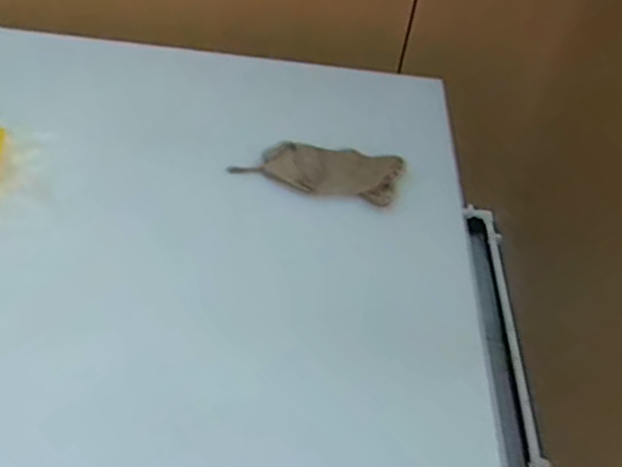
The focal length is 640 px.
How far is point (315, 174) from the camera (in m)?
0.889
